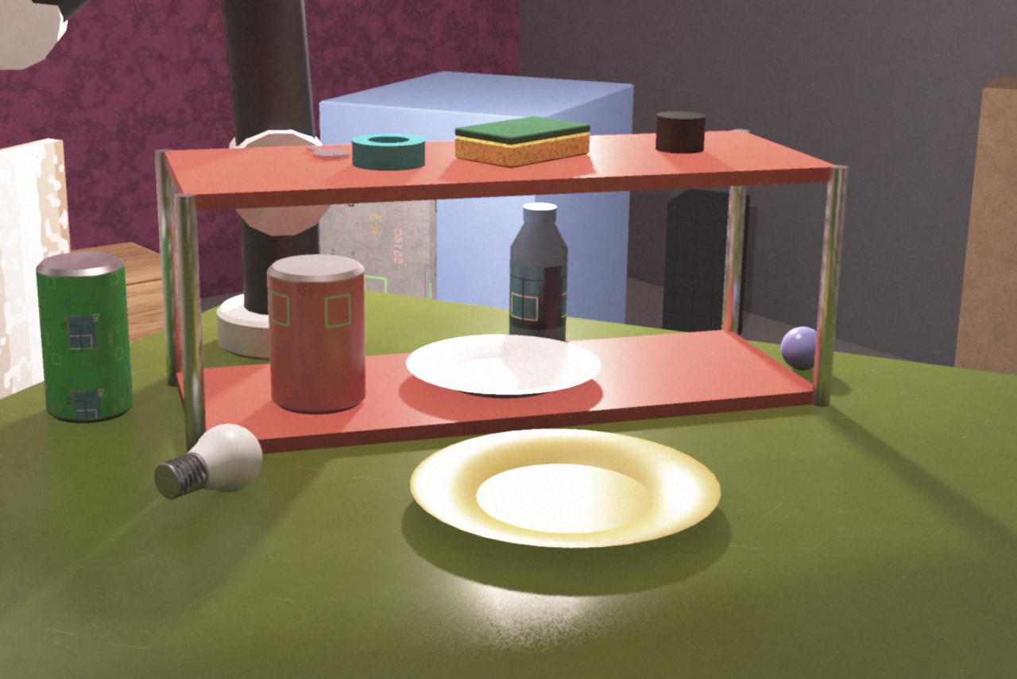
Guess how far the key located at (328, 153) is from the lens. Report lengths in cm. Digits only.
119.9
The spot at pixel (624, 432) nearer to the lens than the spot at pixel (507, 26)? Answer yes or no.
yes
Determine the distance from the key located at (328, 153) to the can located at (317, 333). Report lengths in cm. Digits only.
14.7
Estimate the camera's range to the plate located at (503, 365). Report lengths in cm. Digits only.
128.9
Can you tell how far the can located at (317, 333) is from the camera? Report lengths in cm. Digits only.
115.4
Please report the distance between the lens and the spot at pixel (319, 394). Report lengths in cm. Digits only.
116.8
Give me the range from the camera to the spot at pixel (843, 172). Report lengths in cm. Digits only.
119.1
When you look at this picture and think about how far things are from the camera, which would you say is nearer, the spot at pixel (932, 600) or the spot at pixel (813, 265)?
spot at pixel (932, 600)
